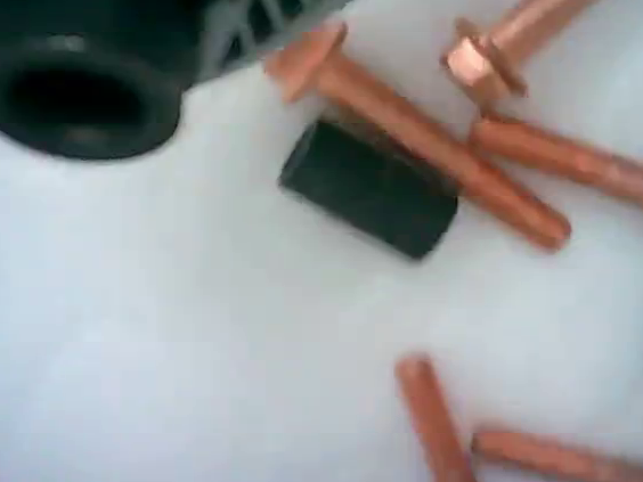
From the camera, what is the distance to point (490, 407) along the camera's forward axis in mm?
234

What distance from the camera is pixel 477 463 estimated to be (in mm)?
228

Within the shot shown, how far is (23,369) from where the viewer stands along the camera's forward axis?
22.0 centimetres

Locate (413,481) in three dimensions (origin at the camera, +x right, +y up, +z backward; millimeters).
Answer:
(39, -103, -222)

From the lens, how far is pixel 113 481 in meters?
0.21

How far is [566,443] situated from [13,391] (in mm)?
240

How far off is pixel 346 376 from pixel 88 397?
109mm

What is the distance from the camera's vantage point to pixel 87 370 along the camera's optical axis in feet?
0.73

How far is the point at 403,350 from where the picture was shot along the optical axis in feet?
0.78

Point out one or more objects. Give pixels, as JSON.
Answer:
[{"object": "black sleeve", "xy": [371, 192]}]

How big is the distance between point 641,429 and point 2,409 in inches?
11.06

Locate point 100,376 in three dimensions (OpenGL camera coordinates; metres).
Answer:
(-0.093, -0.057, -0.222)

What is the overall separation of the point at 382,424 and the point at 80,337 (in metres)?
0.14

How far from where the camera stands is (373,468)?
0.22 m

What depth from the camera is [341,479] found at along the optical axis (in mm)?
220
